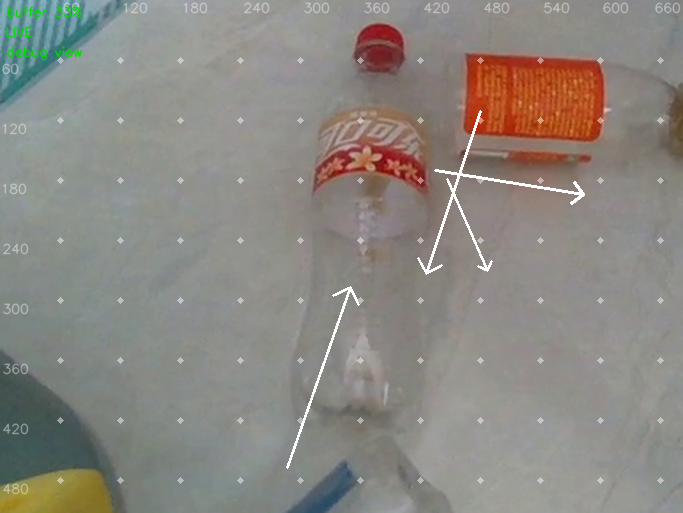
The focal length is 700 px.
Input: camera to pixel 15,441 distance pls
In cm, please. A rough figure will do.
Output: 26 cm.
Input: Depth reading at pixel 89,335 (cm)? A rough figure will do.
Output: 40 cm.
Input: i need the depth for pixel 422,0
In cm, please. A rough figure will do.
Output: 49 cm.
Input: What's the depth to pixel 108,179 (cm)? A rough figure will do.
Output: 45 cm.
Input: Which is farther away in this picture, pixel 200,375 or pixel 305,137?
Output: Pixel 305,137.
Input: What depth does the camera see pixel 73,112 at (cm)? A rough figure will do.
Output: 48 cm.
